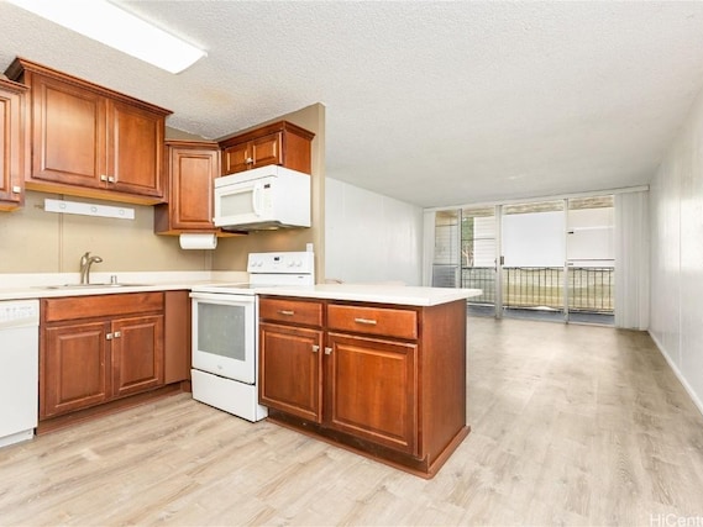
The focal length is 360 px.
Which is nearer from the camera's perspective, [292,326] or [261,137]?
[292,326]

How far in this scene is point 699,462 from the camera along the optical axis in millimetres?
1837

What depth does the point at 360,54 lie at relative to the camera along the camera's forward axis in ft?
7.30

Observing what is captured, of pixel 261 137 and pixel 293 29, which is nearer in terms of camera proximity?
pixel 293 29

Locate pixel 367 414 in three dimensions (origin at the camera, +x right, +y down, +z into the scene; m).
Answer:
(0.09, 0.80, 1.89)

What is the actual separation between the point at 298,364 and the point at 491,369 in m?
2.22

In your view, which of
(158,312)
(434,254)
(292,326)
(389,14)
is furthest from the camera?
(434,254)

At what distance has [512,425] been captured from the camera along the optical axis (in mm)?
2309

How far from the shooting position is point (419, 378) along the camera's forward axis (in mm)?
1724

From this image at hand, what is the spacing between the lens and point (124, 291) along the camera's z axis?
2.50 meters

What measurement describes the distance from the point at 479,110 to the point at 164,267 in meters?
3.14

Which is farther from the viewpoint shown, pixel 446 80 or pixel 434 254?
pixel 434 254

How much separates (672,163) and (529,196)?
2.89 m

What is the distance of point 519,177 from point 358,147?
2617mm

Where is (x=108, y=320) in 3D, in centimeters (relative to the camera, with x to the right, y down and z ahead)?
(-165, 38, 244)

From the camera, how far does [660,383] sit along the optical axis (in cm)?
308

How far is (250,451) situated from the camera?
2.01 meters

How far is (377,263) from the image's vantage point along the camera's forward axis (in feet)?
22.2

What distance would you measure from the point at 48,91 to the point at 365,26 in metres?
2.10

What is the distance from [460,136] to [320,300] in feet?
8.30

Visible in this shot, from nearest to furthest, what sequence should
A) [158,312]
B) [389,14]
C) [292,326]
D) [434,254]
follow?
[389,14], [292,326], [158,312], [434,254]

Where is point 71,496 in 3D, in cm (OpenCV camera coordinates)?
(-125, 104, 161)

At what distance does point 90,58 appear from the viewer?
228 centimetres
